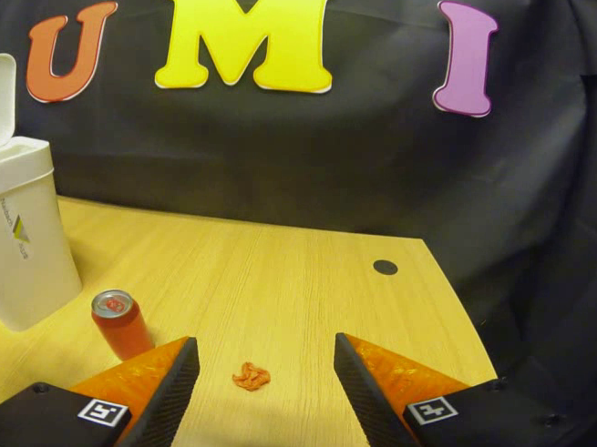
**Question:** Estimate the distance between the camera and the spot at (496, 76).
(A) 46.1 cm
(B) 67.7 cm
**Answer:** (A) 46.1 cm

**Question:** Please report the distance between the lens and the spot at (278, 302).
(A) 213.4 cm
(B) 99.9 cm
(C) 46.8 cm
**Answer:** (C) 46.8 cm

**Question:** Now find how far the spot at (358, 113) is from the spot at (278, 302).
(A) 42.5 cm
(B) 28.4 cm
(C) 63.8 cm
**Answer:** (A) 42.5 cm

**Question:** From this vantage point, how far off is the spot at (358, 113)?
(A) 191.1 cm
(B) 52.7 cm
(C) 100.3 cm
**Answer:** (B) 52.7 cm

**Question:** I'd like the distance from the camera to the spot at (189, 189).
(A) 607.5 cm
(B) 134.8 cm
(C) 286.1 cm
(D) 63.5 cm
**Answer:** (D) 63.5 cm

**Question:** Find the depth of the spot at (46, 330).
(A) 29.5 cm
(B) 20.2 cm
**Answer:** (A) 29.5 cm

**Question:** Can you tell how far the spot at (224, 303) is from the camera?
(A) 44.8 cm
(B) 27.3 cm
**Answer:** (A) 44.8 cm

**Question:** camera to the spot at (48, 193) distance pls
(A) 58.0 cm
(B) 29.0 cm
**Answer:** (B) 29.0 cm

